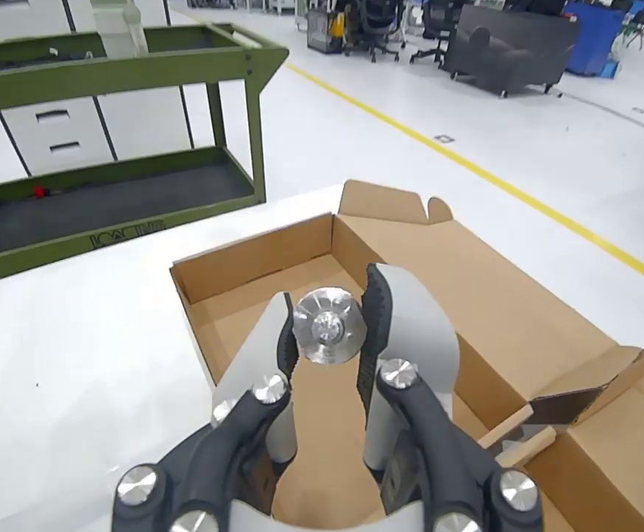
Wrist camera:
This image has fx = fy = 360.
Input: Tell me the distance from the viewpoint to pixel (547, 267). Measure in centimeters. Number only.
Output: 141.2
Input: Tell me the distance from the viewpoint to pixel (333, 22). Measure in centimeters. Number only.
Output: 394.9
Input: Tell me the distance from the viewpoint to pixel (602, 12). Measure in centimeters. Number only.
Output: 361.6
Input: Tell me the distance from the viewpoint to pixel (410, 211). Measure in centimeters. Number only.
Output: 55.6
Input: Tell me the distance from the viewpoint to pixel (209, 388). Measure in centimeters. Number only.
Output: 36.3
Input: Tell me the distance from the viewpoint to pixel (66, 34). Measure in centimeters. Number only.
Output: 83.4
